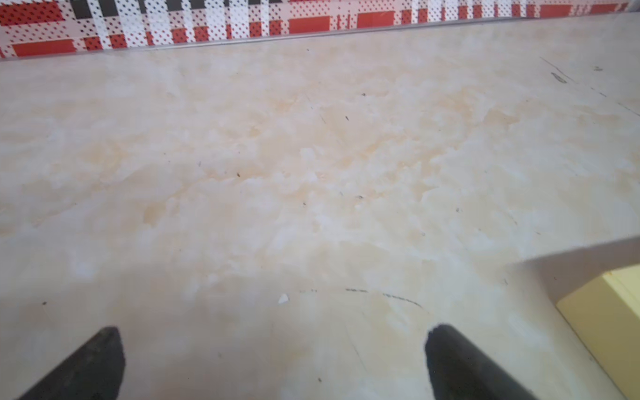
[request] Which is farther out, the spot at pixel (x=363, y=116) or the spot at pixel (x=130, y=332)? Reply in plain English.
[reply] When the spot at pixel (x=363, y=116) and the spot at pixel (x=130, y=332) are compared by camera distance, the farther is the spot at pixel (x=363, y=116).
[request] how far away is the spot at pixel (x=536, y=274) from the camera in this shot
(in centimetres) Reply in plain English.
[reply] Looking through the camera, the spot at pixel (x=536, y=274) is about 24.7 cm away.
[request] How much distance separates the camera from the spot at pixel (x=419, y=150), in centimetres? Reply in plain English.
[reply] Along the camera's viewing axis, the spot at pixel (x=419, y=150) is 30.8 cm out.
[request] From this vantage point, how far off is the spot at pixel (x=524, y=300), in centimetres? Reply in plain English.
[reply] The spot at pixel (x=524, y=300) appears at a camera distance of 23.4 cm.
[request] The spot at pixel (x=465, y=89) is how far from the camera, in centimetres? Reply in plain English.
[reply] The distance between the lens and the spot at pixel (x=465, y=89) is 38.4 cm.
[request] How far do you reckon the spot at pixel (x=524, y=300) is from the spot at pixel (x=536, y=274), in centimetres? Reply in plain English.
[reply] The distance of the spot at pixel (x=524, y=300) from the spot at pixel (x=536, y=274) is about 2.5 cm.
[request] How far is the spot at pixel (x=465, y=89) to the spot at pixel (x=419, y=150), in centimetres? Reply in plain English.
[reply] The distance separating the spot at pixel (x=465, y=89) and the spot at pixel (x=419, y=150) is roughly 13.3 cm.
[request] From the camera, how far is the spot at pixel (x=585, y=171), in centimetres? Reply in plain English.
[reply] Relative to the camera, the spot at pixel (x=585, y=171) sits at a depth of 32.3 cm.
